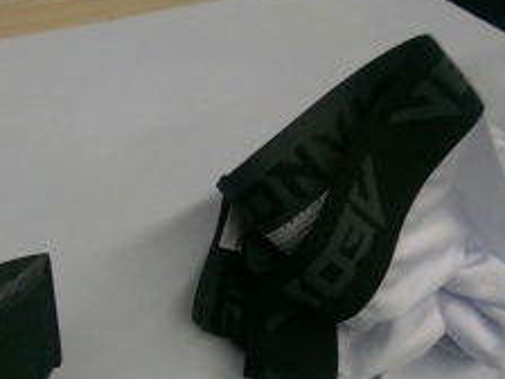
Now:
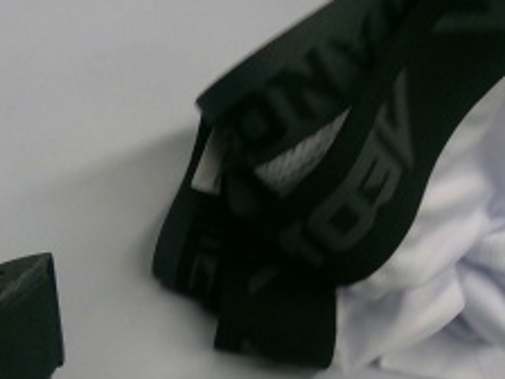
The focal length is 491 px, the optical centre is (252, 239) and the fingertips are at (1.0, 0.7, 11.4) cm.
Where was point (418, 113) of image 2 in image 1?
[384, 186]
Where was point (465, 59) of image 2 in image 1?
[418, 140]
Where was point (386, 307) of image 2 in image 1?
[379, 335]
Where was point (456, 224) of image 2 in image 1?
[431, 264]
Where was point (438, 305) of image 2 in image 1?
[422, 331]
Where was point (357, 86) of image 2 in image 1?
[335, 170]
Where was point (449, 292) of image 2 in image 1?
[431, 319]
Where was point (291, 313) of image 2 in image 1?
[301, 345]
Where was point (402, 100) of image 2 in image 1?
[371, 177]
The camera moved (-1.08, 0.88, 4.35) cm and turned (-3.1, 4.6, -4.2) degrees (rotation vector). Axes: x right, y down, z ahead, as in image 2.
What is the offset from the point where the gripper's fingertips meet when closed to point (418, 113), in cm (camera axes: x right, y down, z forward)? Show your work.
Match in image 1: (384, 186)
Lens distortion: small
With the camera's turn undone = (384, 186) rotated by (3.1, -4.6, 4.2) degrees = (348, 168)
Disparity in x = 348 − 418 = -70 px
Pixels from centre = 348 − 252 = 96 px
Depth = (focal length × move right − pixels from centre × move ahead) / disparity = (491 × (-1.08) − 96 × 4.35) / (-70) = (-530.28 − 417.6) / (-70) = -947.88 / (-70) = 13.5 cm
Right of the camera = (x − centre x) × depth / focal length = (418 − 252) × 13.5 / 491 = 4.6 cm
Down from the camera = (y − centre y) × depth / focal length = (113 − 239) × 13.5 / 491 = -3.5 cm
From the fingertips = (right, down, depth) − fingertips = (4.6, -3.5, 13.5) − (1.0, 0.7, 11.4) = (3.6, -4.2, 2.1) cm
Between the fingers? no
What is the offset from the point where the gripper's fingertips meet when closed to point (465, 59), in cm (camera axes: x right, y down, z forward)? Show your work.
Match in image 1: (418, 140)
Lens distortion: small
With the camera's turn undone = (418, 140) rotated by (3.1, -4.6, 4.2) degrees = (384, 126)
Disparity in x = 384 − 465 = -81 px
Pixels from centre = 384 − 252 = 132 px
Depth = (focal length × move right − pixels from centre × move ahead) / disparity = (491 × (-1.08) − 132 × 4.35) / (-81) = (-530.28 − 574.2) / (-81) = -1104.48 / (-81) = 13.6 cm
Right of the camera = (x − centre x) × depth / focal length = (465 − 252) × 13.6 / 491 = 5.9 cm
Down from the camera = (y − centre y) × depth / focal length = (59 − 239) × 13.6 / 491 = -5.0 cm
From the fingertips = (right, down, depth) − fingertips = (5.9, -5.0, 13.6) − (1.0, 0.7, 11.4) = (4.9, -5.7, 2.2) cm
Between the fingers? no
